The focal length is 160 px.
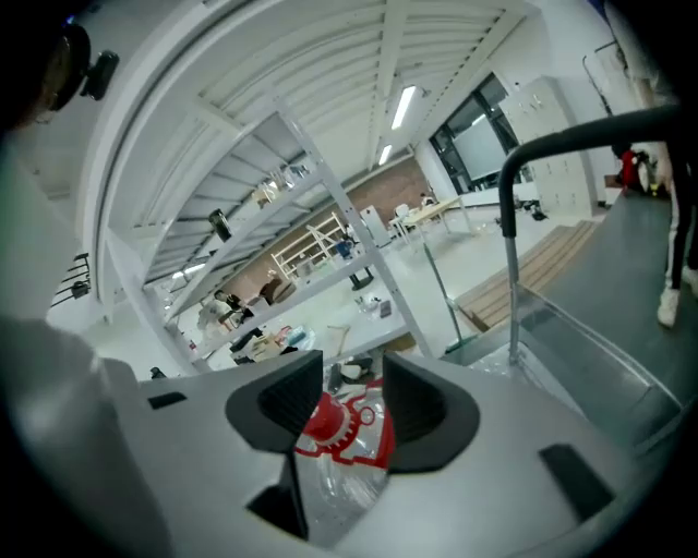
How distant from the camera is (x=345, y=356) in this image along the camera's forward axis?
888 mm

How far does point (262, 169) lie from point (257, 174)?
0.198 ft

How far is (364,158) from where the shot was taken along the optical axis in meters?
4.242

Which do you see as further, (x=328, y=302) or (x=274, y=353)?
(x=328, y=302)

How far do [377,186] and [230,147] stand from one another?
526.3cm

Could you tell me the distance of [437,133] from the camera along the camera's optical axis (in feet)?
11.802

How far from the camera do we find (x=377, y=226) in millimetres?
5522

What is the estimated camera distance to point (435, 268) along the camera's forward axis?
28.16 inches

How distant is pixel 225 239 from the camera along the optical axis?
749mm

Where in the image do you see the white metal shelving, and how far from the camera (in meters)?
[327, 279], 0.774 meters

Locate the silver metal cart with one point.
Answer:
[594, 364]

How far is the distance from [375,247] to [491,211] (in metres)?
4.153

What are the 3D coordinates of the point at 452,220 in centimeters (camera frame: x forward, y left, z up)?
(404.9, -275.8, 145.1)

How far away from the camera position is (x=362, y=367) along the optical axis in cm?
115.1

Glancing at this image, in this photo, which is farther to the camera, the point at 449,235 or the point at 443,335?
the point at 449,235

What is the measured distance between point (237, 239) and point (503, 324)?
1.512m

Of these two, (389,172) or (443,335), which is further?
(389,172)

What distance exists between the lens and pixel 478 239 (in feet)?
7.974

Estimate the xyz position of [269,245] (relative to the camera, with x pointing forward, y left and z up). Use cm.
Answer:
(133.3, 71.6, 23.7)

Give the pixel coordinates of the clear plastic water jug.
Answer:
(346, 463)
